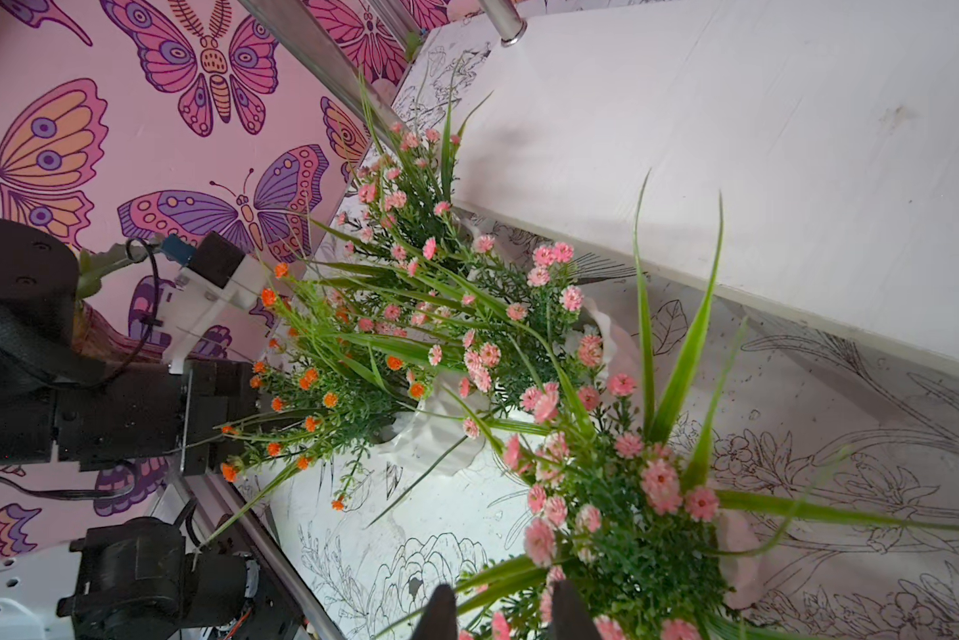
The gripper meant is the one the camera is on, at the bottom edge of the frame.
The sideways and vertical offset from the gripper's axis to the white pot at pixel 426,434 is 6 cm left and 11 cm down.
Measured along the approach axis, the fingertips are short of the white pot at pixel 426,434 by 21 cm.
